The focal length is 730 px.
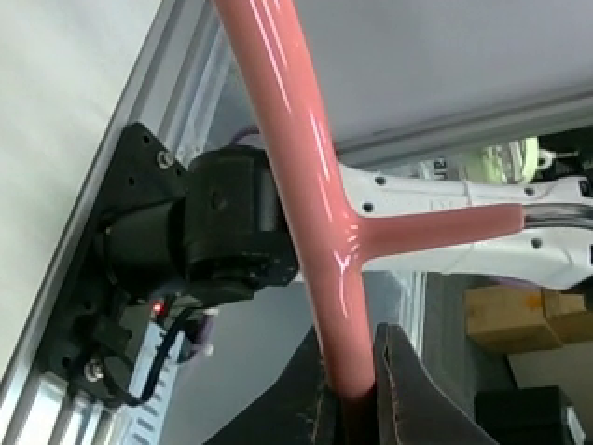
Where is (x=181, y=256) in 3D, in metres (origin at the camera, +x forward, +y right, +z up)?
(0.449, -0.069, -0.021)

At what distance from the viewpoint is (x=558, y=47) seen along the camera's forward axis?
0.680 meters

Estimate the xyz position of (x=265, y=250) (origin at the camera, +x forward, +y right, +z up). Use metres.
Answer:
(0.408, -0.016, -0.016)

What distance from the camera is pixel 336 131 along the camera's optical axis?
825mm

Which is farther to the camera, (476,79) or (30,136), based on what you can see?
(476,79)

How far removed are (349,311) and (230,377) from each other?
1.731 ft

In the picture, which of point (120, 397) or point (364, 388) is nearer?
point (364, 388)

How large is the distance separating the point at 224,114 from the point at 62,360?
29.8 cm

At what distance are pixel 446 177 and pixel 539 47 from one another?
205 millimetres

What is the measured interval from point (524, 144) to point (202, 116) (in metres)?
0.374

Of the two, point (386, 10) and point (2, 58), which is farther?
point (386, 10)

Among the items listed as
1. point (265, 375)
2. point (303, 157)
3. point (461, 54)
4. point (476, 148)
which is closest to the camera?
point (303, 157)

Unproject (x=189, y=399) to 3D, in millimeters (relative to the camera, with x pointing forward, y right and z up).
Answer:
(552, -80, -134)

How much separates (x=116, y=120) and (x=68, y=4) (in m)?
0.083

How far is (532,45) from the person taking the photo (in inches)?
26.88

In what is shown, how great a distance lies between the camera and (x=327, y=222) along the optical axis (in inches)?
3.47

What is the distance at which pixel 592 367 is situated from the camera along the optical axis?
3.895 meters

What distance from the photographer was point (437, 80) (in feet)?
2.428

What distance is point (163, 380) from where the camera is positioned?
527 millimetres

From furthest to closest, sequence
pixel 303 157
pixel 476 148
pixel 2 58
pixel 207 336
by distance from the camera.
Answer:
pixel 476 148 > pixel 207 336 > pixel 2 58 > pixel 303 157

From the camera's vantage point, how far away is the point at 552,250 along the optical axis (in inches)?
17.56

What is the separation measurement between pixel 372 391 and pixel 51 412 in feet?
1.245

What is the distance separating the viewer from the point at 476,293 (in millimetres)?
3668
